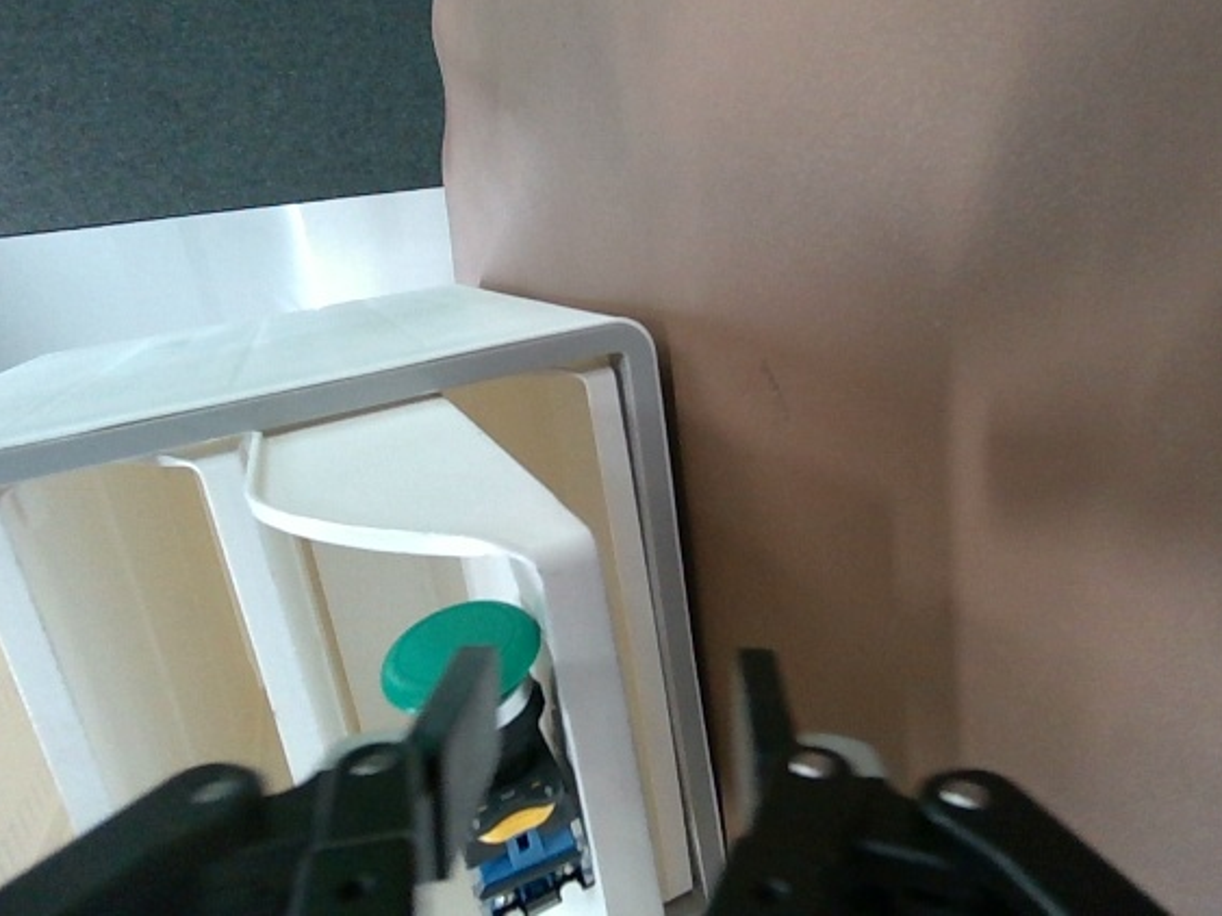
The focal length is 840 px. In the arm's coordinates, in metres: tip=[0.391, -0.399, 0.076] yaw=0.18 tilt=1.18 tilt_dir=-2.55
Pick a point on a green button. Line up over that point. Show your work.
Green button: pixel (419, 656)
Where the gripper would land: (611, 722)
Gap right in the image ≈ -0.050 m
Gap up in the image ≈ -0.013 m (measured parallel to the ground, though from here the point appears above the landing spot)
Image right, in the arm's axes = (cos(yaw), sin(yaw)) = (cos(0.18), sin(0.18)) = (0.984, 0.179)
Image up, in the arm's axes = (-sin(yaw), cos(yaw)) = (-0.179, 0.984)
Move = gap right × image right + gap up × image up = -0.050 × (0.984, 0.179) + (-0.013) × (-0.179, 0.984) = (-0.047, -0.022) m
Goal = tip + move = (0.391, -0.399) + (-0.047, -0.022) = (0.344, -0.421) m
Length of the move = √((-0.047)² + (-0.022)²) = 0.052 m
Lined up to begin with (within 0.02 m)? 0.052 ≥ 0.02, so no
